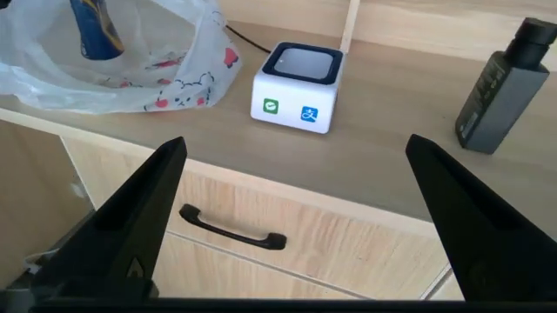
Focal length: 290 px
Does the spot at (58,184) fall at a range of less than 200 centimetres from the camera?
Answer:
yes
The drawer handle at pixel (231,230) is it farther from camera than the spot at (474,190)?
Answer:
yes
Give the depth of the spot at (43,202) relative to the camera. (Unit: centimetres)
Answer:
approx. 114 centimetres
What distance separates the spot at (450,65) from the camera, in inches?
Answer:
approx. 21 inches
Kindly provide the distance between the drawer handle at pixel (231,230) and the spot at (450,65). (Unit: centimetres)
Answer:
approx. 51 centimetres
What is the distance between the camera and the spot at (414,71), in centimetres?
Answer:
approx. 51 centimetres
